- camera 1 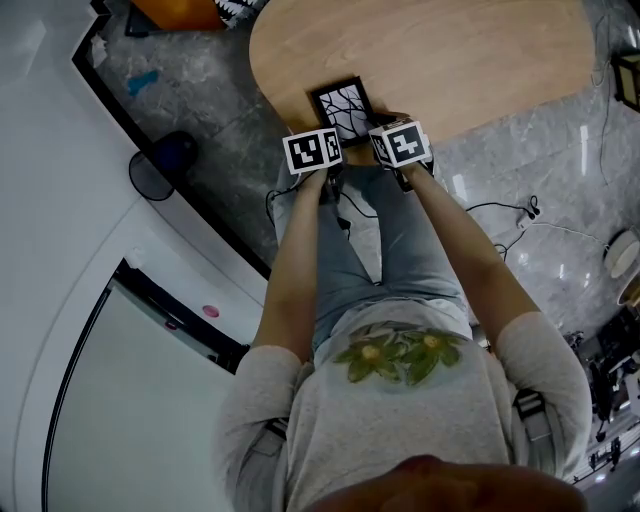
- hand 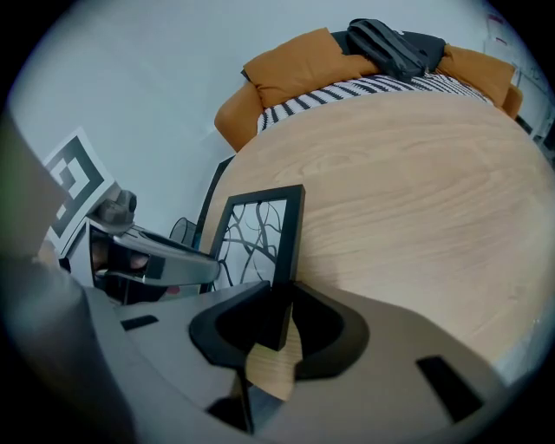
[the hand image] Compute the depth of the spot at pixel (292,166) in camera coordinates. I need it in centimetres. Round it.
About 20 cm.
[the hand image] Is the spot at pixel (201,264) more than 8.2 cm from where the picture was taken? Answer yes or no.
Yes.
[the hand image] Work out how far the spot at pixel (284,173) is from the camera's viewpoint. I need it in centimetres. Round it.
About 20 cm.
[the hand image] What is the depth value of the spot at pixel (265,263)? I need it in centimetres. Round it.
About 12 cm.
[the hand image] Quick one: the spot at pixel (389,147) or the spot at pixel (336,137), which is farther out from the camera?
The spot at pixel (336,137).
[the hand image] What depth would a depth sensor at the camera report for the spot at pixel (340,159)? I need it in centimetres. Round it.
About 16 cm.
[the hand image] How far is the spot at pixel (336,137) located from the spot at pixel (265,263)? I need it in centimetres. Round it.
About 21 cm.
